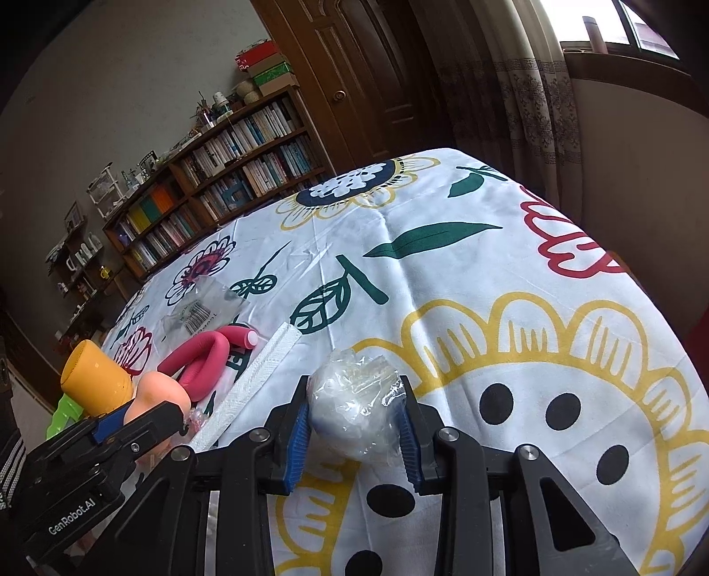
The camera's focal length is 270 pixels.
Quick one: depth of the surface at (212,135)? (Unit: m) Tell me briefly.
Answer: Roughly 1.133 meters from the viewpoint.
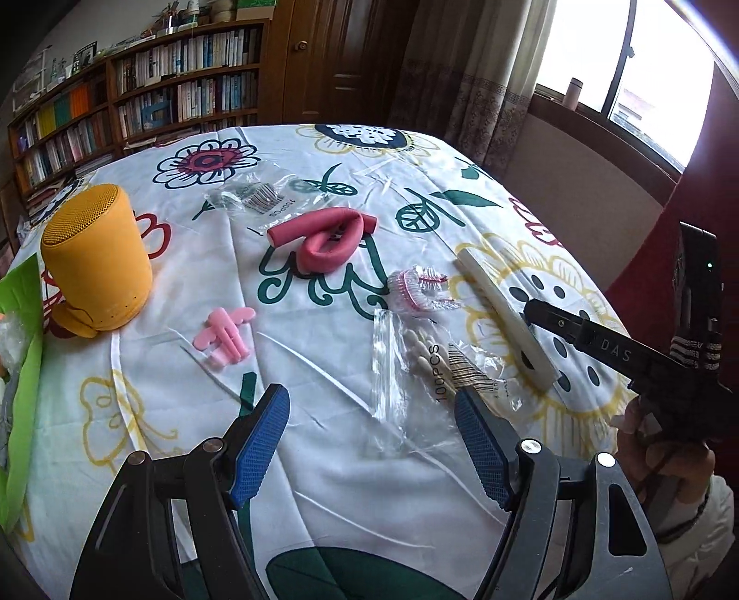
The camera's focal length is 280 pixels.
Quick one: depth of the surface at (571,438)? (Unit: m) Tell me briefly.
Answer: Roughly 0.154 meters from the viewpoint.
